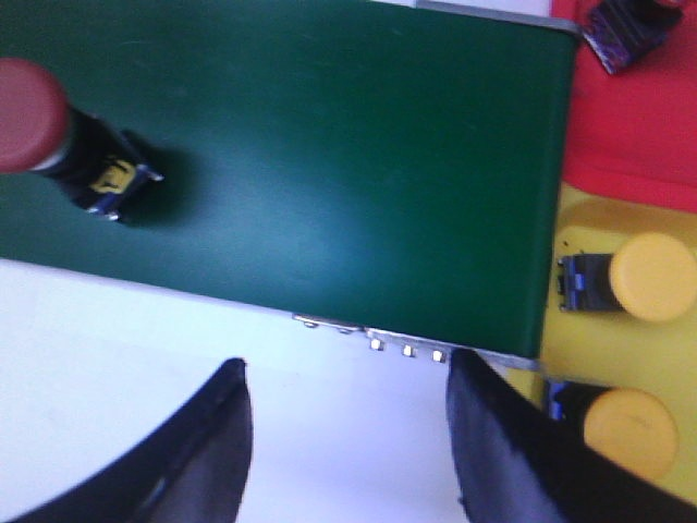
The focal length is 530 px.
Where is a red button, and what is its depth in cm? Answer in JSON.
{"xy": [33, 97], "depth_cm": 18.3}
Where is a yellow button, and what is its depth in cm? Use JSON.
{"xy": [655, 266], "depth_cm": 23.0}
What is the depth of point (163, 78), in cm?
25.1
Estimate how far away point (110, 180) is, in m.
0.228
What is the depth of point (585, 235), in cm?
30.5
